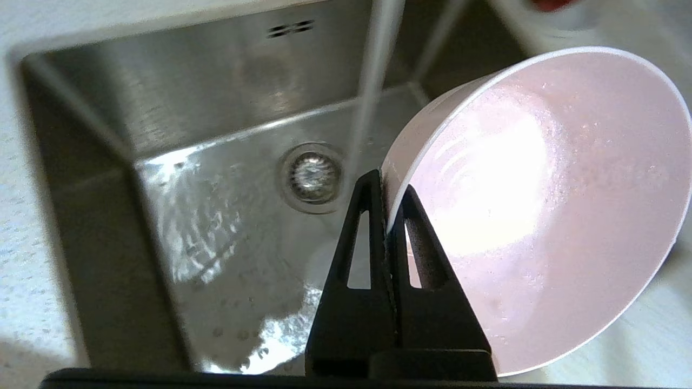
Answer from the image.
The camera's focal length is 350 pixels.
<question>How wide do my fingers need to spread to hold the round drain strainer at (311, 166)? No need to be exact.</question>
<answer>It's about 9 centimetres across.</answer>
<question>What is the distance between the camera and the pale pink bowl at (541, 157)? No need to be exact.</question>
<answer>Approximately 17 centimetres.</answer>
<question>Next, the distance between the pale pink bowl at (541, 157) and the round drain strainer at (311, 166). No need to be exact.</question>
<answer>About 40 centimetres, straight-line.</answer>
